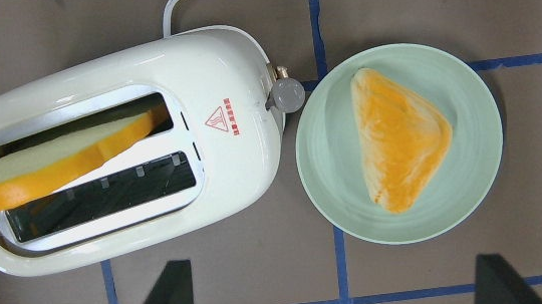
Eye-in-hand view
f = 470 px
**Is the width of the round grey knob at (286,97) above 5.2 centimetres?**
no

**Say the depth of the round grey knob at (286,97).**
approximately 315 millimetres

